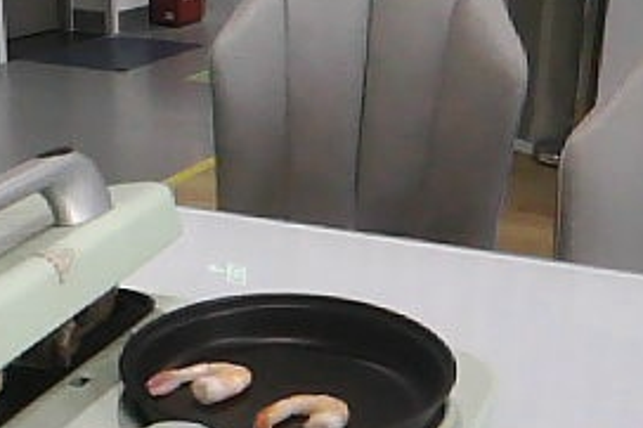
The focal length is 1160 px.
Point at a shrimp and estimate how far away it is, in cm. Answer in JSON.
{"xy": [327, 414], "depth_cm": 53.9}
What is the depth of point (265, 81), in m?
1.821
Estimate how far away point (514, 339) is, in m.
0.788
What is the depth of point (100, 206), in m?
0.584
